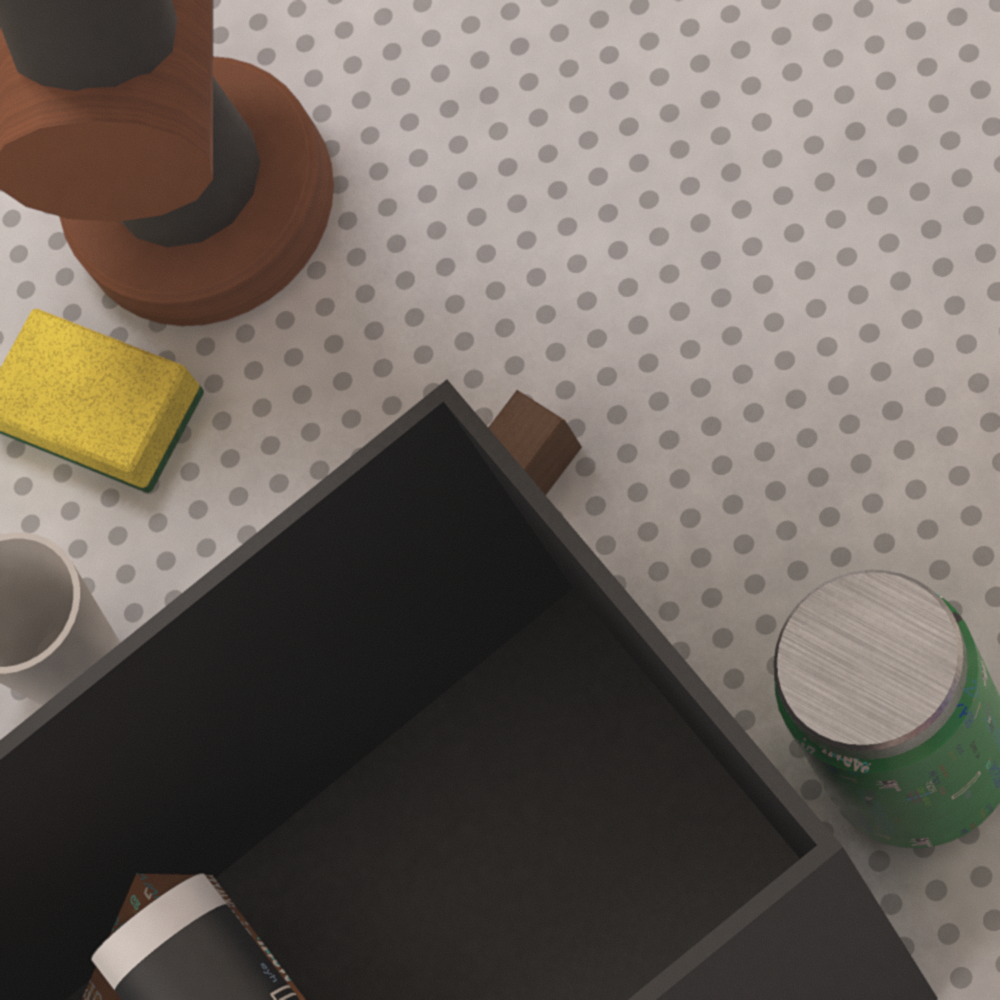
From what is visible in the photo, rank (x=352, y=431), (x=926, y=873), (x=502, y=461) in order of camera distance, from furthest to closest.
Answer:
(x=352, y=431) > (x=926, y=873) > (x=502, y=461)

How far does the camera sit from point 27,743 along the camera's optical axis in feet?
5.554

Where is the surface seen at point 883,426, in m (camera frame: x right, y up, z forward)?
(0.171, 0.033, 1.885)

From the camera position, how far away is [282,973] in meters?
1.759

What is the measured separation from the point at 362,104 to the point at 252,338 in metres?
0.127

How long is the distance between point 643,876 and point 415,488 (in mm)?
217

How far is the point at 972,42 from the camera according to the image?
1.944 m

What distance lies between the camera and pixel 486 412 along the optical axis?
6.358 feet

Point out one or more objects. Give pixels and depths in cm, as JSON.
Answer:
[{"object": "sponge", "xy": [94, 400], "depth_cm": 195.9}, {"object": "jar", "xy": [891, 707], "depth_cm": 169.5}]

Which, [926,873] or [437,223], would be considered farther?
[437,223]

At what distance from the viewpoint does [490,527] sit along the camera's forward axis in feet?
5.907

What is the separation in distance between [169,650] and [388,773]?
0.661 feet

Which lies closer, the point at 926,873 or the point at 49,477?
the point at 926,873

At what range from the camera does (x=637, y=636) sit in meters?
1.669

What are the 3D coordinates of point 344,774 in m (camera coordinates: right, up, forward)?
(-0.069, -0.122, 1.887)

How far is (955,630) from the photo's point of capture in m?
1.701

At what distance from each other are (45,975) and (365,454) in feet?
1.017

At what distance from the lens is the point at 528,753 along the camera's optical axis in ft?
6.127
